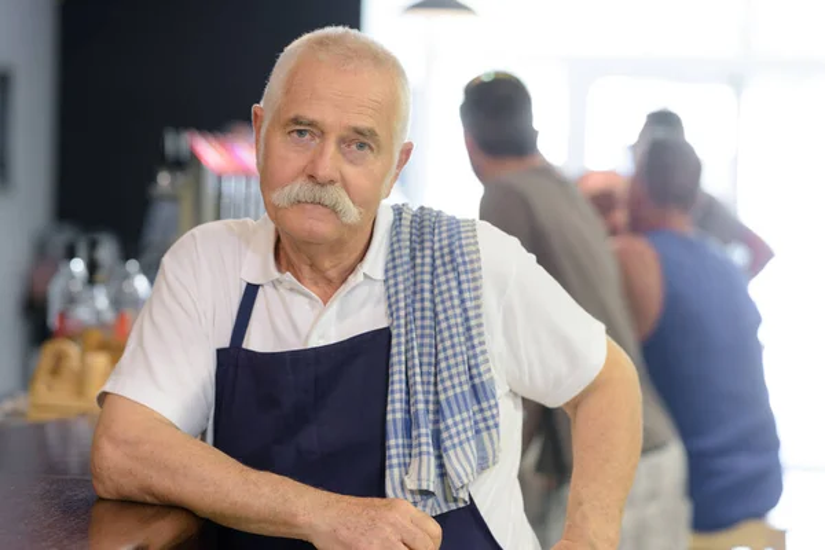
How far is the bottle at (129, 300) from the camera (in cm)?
408.6
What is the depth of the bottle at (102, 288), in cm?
357.8
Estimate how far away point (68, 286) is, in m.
3.80
